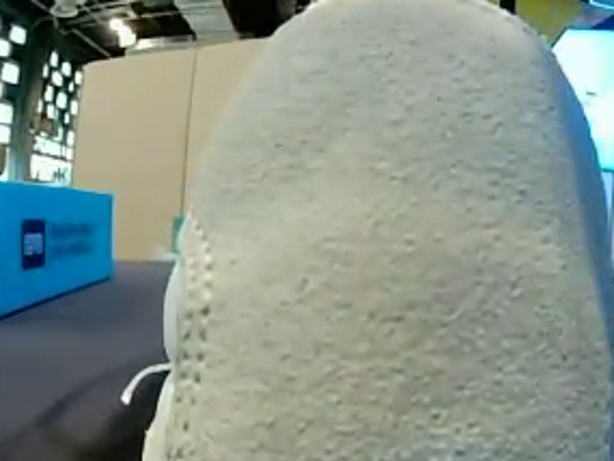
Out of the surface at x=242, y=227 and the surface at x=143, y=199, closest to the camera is the surface at x=242, y=227.
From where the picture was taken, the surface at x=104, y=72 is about 2.5 m away.
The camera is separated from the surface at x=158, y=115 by 2.5 m.
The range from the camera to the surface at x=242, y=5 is 5.8 m.
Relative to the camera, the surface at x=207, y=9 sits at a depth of 5.5 m.
